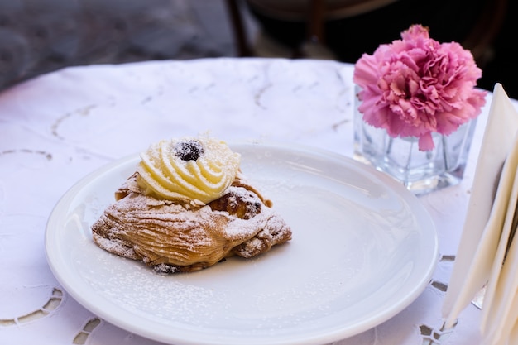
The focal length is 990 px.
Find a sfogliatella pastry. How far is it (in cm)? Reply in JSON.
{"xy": [188, 210], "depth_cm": 51.0}
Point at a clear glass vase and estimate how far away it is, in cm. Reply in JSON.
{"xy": [413, 158], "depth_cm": 58.6}
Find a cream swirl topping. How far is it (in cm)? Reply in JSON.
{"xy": [188, 170], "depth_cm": 51.5}
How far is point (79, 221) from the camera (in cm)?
52.5
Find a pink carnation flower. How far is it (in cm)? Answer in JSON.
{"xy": [418, 86], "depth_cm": 54.9}
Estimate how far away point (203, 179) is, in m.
0.511
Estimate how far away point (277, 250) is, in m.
0.516
